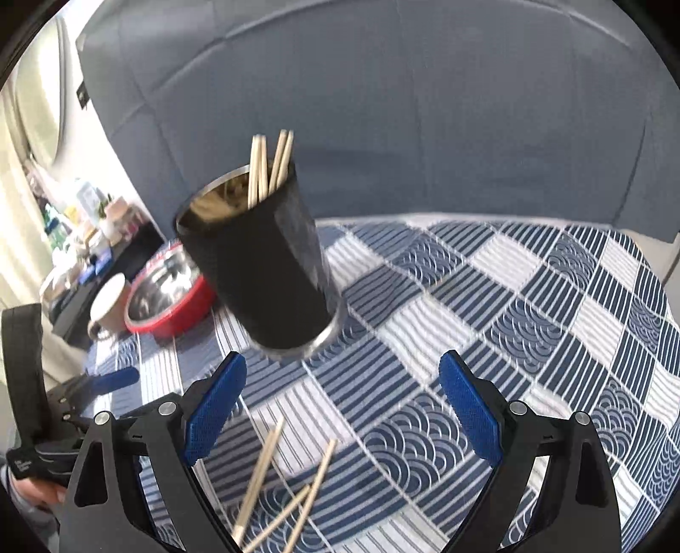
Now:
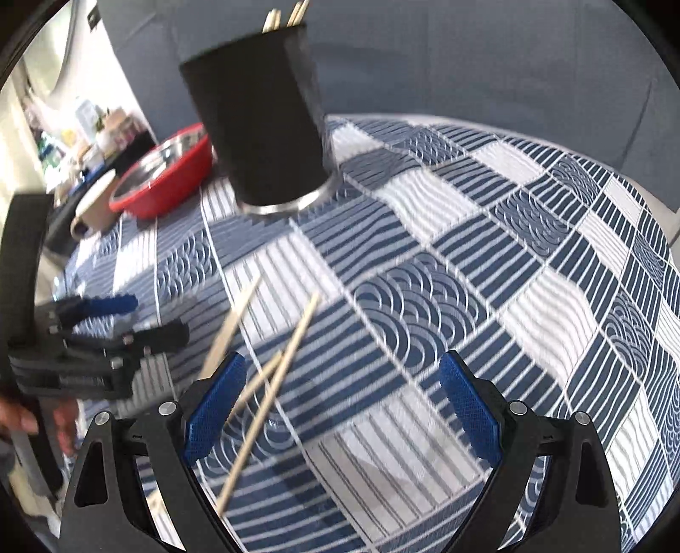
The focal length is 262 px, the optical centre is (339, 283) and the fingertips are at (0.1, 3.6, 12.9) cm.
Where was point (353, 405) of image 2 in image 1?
[367, 520]
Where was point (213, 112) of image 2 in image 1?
[214, 276]
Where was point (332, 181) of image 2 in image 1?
[337, 317]
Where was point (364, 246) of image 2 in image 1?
[371, 395]
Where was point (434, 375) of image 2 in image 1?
[429, 496]
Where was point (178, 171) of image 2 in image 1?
[190, 302]
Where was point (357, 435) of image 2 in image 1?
[371, 539]
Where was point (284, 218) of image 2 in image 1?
[297, 360]
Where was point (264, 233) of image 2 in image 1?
[281, 377]
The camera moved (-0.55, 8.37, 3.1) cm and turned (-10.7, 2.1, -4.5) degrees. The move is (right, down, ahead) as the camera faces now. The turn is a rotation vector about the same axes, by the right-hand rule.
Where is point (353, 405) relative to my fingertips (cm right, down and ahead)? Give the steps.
Same point in image 1: (367, 520)
Lens distortion: too large to triangulate
Depth: about 13.8 cm
Right of the camera: about 0.8 cm
Down from the camera: about 7.0 cm
Offset = (right, down, depth) - fingertips = (0.8, 7.0, 13.8) - (0.1, 3.6, 12.9) = (0.7, 3.4, 0.9) cm
Is that point where the fingertips would close? no
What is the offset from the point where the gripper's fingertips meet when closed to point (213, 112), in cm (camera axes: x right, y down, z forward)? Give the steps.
Same point in image 1: (214, 276)
Lens distortion: too large to triangulate
Depth: about 14.7 cm
Right of the camera: about -9.3 cm
Down from the camera: about -12.7 cm
Offset = (right, down, depth) - fingertips = (-9.3, -12.7, 14.7) - (0.1, 3.6, 12.9) = (-9.4, -16.3, 1.8) cm
Is that point where the fingertips would close? no
